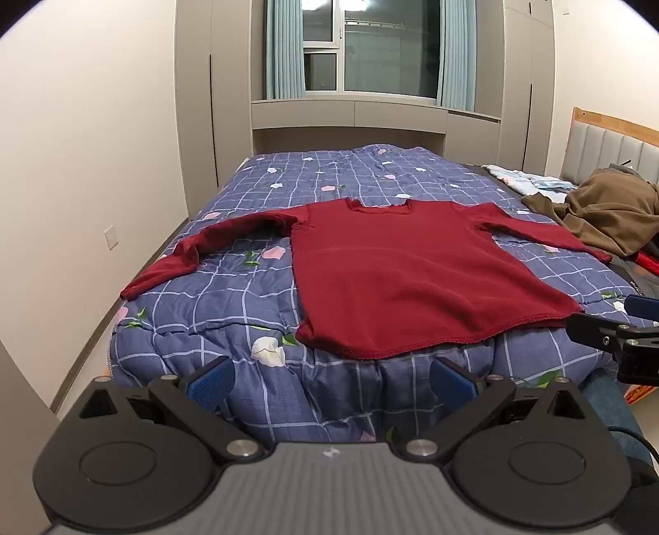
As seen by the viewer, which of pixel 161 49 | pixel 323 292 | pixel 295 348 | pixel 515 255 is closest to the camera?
pixel 295 348

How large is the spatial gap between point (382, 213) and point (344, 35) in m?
2.369

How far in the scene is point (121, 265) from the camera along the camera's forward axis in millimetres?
1241

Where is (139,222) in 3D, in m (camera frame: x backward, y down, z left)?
(-1.400, -0.345, 1.052)

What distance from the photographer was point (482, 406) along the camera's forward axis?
71 mm

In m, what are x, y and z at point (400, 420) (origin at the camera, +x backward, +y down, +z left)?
(-0.304, 0.147, -0.073)

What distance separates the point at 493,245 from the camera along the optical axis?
50.8cm

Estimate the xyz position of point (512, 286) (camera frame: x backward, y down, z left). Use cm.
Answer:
(-38.3, 0.1, -25.6)

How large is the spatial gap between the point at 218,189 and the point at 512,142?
7.467 feet

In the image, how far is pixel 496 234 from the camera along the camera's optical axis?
58.8 centimetres

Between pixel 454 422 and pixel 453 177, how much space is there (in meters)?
1.157

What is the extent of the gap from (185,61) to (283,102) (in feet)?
2.558

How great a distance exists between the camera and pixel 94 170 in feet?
3.211

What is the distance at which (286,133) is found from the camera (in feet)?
6.414

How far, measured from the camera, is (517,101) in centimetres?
171.1

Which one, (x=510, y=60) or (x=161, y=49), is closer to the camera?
(x=161, y=49)

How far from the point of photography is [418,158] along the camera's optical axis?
1.327 metres

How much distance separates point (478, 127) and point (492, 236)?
5.971 ft

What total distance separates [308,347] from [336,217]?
38.5 cm

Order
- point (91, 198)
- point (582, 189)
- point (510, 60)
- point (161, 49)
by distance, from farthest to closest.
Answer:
point (510, 60) → point (161, 49) → point (91, 198) → point (582, 189)

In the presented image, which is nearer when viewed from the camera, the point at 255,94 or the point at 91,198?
the point at 91,198

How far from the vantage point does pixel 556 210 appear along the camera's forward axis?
2.531 ft

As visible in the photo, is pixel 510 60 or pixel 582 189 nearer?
pixel 582 189
